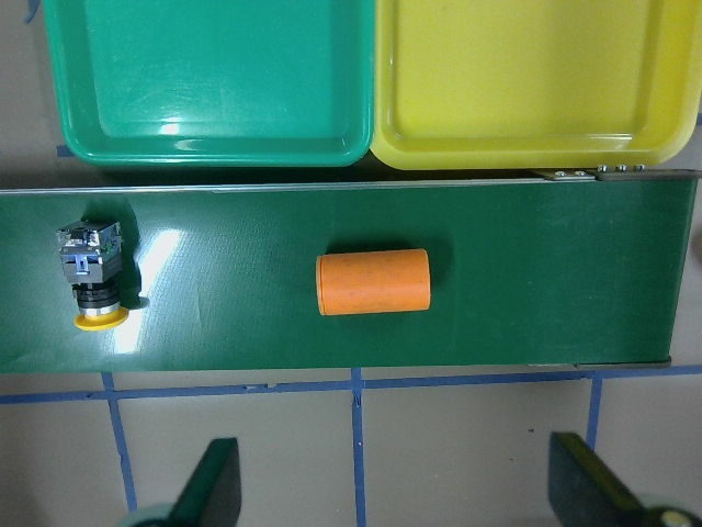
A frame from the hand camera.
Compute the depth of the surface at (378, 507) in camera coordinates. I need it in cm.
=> roughly 54.7 centimetres
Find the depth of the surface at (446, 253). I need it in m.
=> roughly 0.396 metres
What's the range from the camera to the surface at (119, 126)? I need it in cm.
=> roughly 42.9 centimetres
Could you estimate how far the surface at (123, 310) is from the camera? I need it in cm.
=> roughly 40.5 centimetres
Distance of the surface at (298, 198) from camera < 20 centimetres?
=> no
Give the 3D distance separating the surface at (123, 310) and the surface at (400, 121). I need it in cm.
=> roughly 27.3 centimetres
